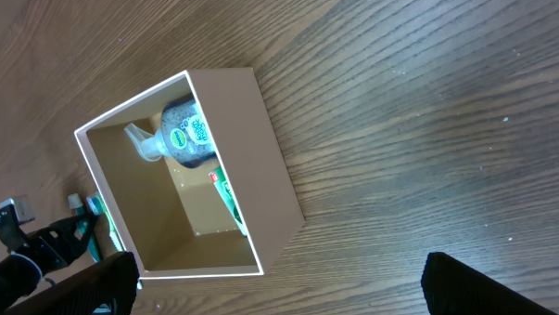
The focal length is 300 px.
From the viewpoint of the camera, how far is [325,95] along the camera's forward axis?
0.996 ft

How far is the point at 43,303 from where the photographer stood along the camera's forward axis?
6.2 cm

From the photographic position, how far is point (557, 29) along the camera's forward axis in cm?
21.8

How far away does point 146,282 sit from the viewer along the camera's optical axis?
1.757ft

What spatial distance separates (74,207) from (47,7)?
0.336m

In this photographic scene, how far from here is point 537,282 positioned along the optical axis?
26.5cm

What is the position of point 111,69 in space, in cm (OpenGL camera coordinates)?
(-24.3, 12.8, -43.0)

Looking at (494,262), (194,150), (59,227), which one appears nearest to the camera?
(494,262)

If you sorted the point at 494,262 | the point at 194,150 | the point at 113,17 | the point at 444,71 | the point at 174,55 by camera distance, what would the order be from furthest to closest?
1. the point at 113,17
2. the point at 174,55
3. the point at 194,150
4. the point at 494,262
5. the point at 444,71

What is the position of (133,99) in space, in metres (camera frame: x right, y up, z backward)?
(-0.135, 0.053, -0.276)

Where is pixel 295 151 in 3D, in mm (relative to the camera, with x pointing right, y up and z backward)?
(17, 6, -334)

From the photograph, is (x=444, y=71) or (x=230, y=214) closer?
(x=444, y=71)

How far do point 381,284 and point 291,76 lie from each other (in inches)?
9.69

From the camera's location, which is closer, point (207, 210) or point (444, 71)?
point (444, 71)

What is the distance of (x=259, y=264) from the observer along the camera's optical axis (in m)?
0.261

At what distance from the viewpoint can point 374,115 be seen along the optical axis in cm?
28.8

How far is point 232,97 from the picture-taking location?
283 mm

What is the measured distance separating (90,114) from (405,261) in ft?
1.641

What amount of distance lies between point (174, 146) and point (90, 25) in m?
0.245

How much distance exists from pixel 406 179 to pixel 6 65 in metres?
0.710

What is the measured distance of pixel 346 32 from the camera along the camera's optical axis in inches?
11.02

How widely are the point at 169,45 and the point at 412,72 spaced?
0.285 meters

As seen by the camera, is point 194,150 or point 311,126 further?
point 194,150
